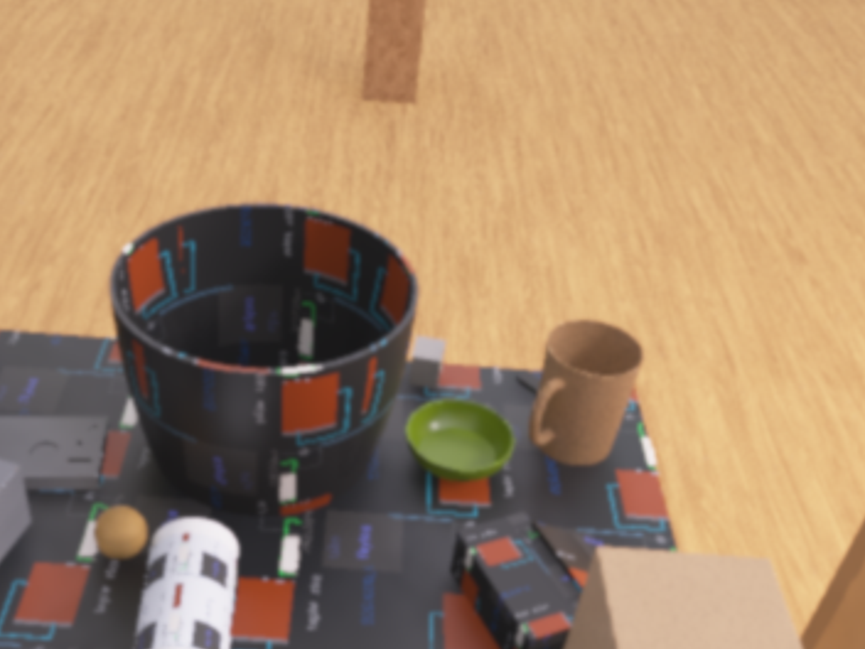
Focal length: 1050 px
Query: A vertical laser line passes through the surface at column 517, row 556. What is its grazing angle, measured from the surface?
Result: 90°
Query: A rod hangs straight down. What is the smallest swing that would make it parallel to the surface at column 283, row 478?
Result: 11°
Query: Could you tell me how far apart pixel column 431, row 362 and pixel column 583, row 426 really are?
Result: 6.8 inches
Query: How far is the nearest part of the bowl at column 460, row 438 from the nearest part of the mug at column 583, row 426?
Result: 0.5 inches
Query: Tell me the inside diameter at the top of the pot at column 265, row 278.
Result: 9.8 inches
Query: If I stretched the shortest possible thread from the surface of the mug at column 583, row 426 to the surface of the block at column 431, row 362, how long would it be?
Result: 4.1 inches
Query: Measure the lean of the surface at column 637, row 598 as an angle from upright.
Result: 90°
